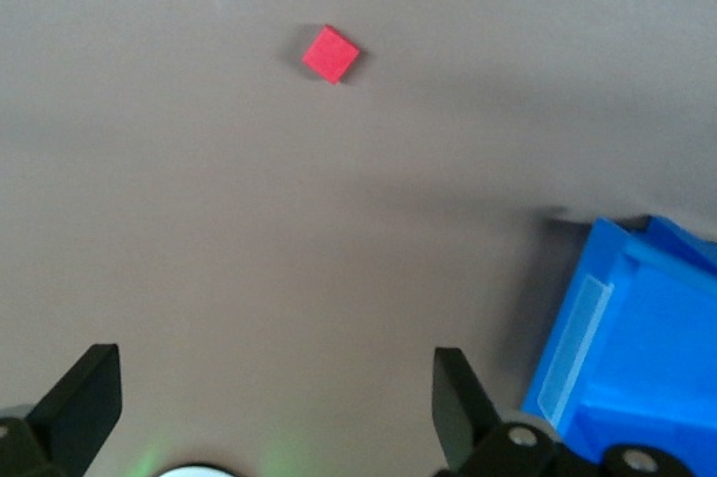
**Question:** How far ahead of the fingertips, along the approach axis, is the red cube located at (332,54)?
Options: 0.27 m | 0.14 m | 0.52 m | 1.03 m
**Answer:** 0.27 m

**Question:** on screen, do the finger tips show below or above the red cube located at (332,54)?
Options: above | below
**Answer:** below

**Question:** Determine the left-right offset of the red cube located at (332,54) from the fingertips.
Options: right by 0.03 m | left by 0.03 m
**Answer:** right by 0.03 m

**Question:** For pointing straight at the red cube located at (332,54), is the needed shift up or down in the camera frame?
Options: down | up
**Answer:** up

